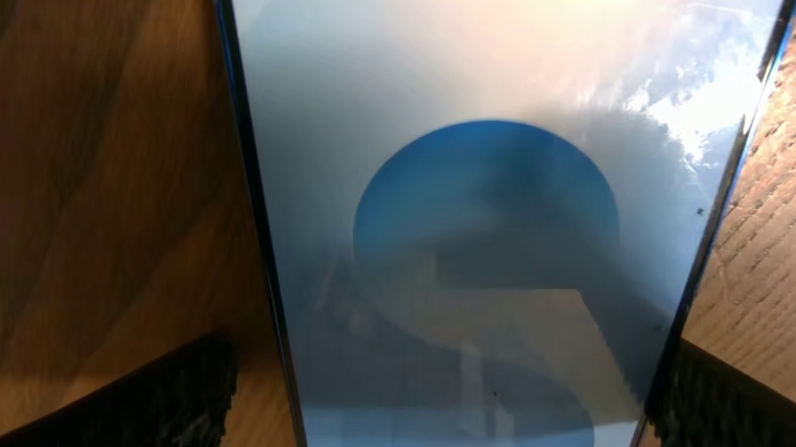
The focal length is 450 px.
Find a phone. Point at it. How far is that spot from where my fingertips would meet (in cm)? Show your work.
Where the fingertips would meet: at (441, 357), depth ≈ 9.5 cm
Phone: at (500, 98), depth ≈ 7.1 cm
Ahead = object depth - fingertip depth = 7.1 - 9.5 = -2.4 cm
Right of the fingertips ≈ 1.0 cm
Down from the fingertips ≈ -5.0 cm
Total distance = sqrt(ahead^2 + right^2 + down^2) = sqrt((-2.4)^2 + 1.0^2 + (-5.0)^2) = 5.6 cm
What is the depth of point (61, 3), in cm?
6.6
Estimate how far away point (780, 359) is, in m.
0.101
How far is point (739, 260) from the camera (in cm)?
8.8
